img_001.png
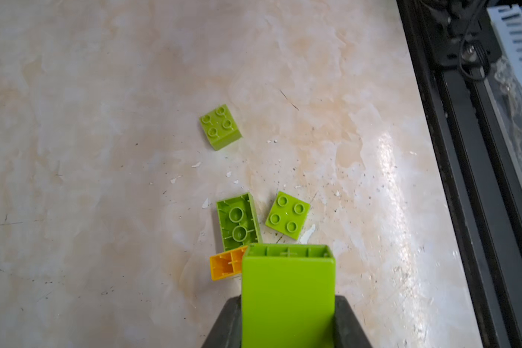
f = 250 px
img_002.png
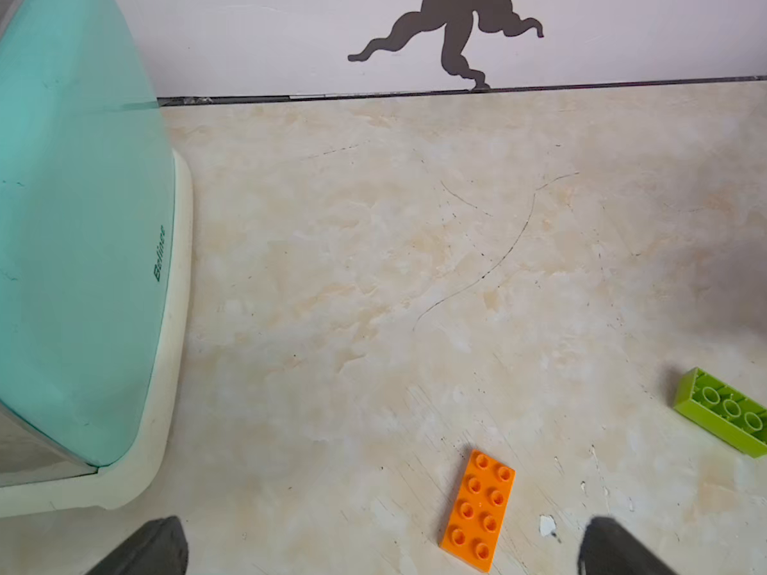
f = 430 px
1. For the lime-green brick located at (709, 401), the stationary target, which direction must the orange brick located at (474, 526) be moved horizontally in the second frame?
Right.
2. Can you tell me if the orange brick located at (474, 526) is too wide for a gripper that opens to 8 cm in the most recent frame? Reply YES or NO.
NO.
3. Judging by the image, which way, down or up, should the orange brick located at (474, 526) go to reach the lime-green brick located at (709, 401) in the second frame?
Up.
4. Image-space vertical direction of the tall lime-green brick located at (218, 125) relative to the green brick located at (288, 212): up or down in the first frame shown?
Up.
